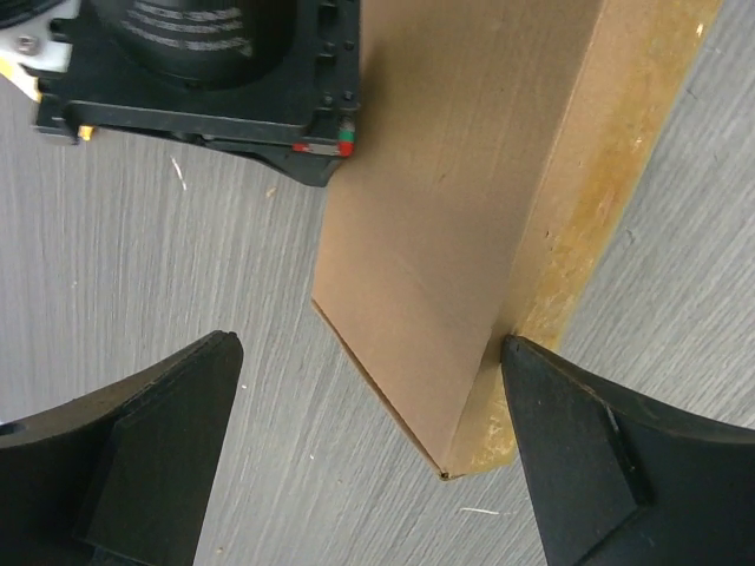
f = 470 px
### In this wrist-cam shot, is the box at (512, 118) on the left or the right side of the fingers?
It's right for the box at (512, 118).

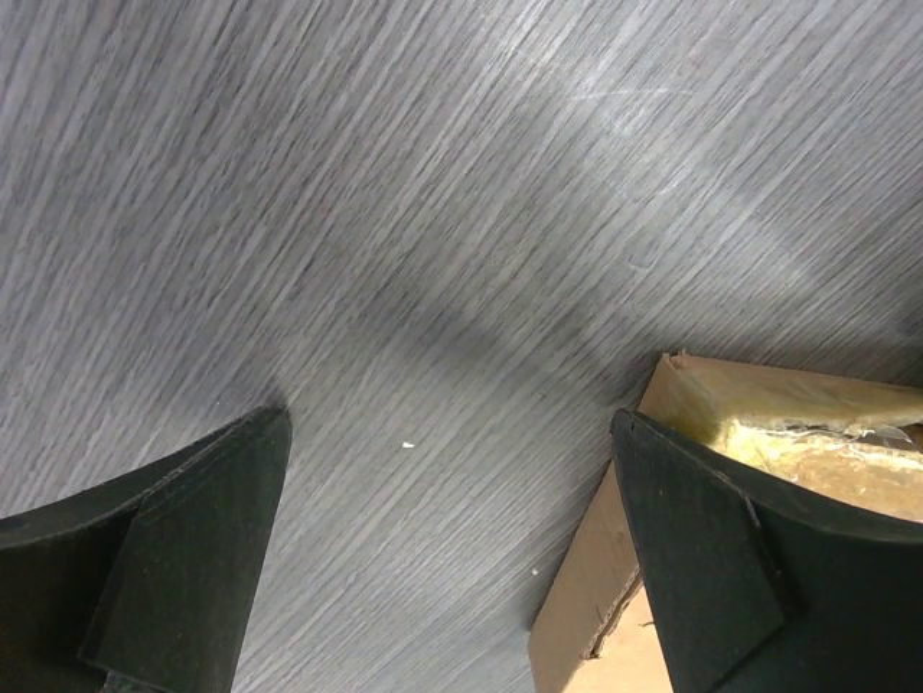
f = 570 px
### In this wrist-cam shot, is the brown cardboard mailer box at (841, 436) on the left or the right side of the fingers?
It's right for the brown cardboard mailer box at (841, 436).

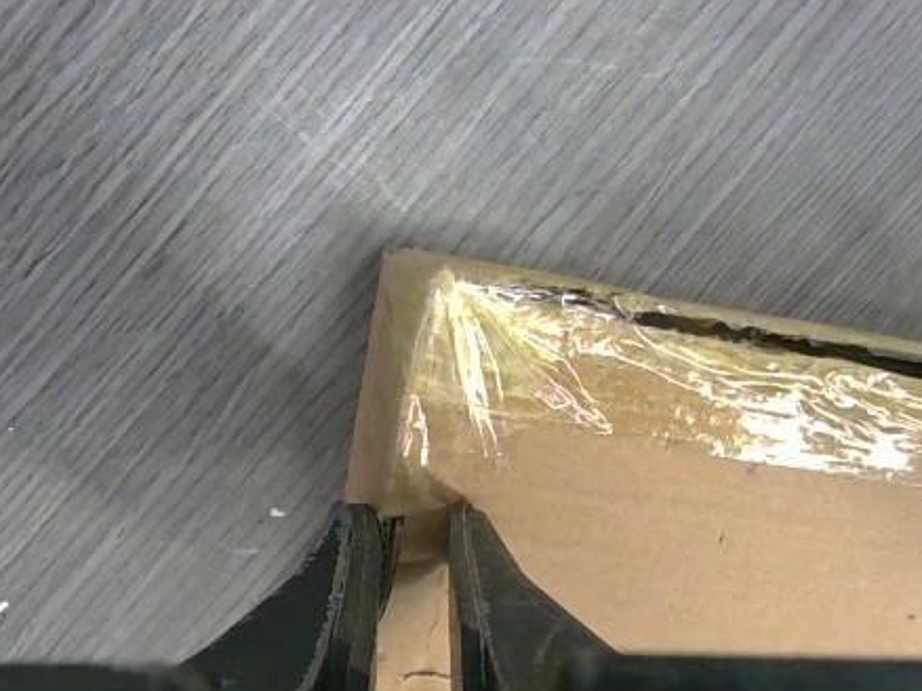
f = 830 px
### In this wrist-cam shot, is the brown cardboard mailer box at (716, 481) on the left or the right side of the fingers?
It's right for the brown cardboard mailer box at (716, 481).

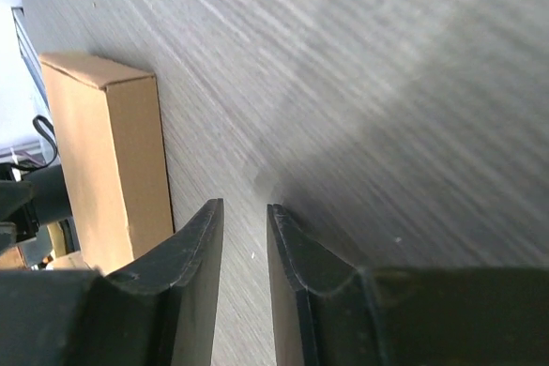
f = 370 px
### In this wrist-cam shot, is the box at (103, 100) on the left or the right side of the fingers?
It's left for the box at (103, 100).

